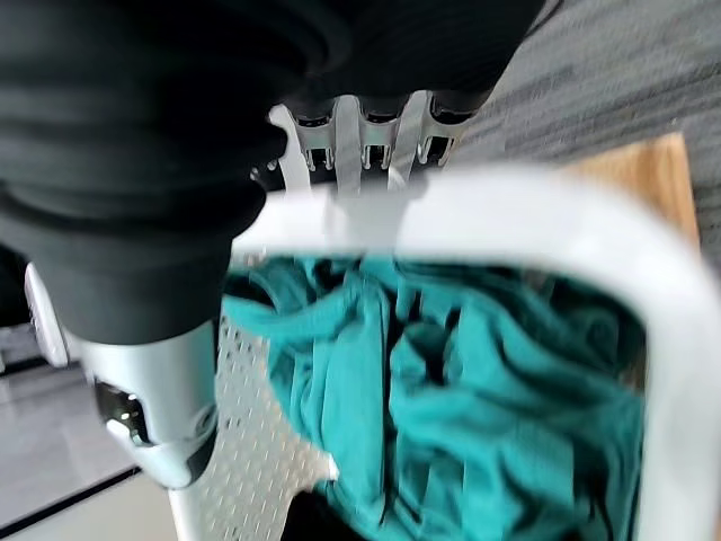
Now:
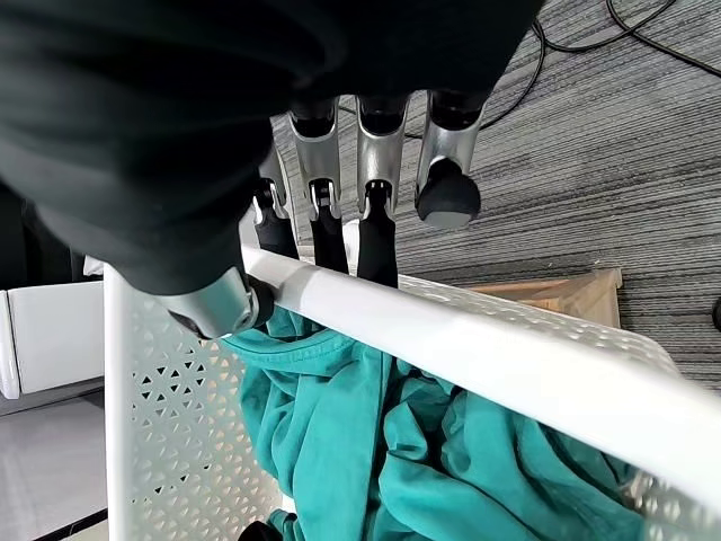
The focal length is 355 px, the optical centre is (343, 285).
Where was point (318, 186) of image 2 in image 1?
moved
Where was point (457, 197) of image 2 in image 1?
moved
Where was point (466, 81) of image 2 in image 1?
on the gripper
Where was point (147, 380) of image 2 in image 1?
hidden
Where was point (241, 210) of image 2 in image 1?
on the gripper
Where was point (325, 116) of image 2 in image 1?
on the gripper
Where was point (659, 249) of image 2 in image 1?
out of view
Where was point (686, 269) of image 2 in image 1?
out of view
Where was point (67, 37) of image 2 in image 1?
on the gripper
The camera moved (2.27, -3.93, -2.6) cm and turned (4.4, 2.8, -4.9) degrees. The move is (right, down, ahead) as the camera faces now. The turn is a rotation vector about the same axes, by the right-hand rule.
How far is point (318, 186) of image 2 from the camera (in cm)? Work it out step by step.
In image 1: it moved, so can't triangulate
Estimated depth: about 13.8 cm
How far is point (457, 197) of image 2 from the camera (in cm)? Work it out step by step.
In image 1: it moved, so can't triangulate
Estimated depth: about 10.9 cm
